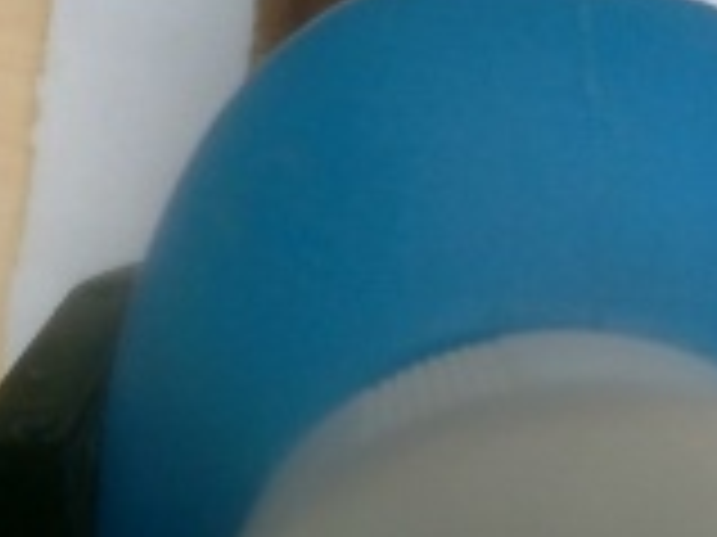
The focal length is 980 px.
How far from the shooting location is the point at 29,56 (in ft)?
1.62

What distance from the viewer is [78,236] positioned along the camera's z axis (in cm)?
49.7

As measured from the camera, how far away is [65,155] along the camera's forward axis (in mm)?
493

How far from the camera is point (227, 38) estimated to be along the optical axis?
48.5 cm

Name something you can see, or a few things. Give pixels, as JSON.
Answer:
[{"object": "bottle", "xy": [516, 200]}]

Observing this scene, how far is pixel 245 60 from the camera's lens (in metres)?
0.48

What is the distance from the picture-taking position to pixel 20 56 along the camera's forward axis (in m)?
0.49
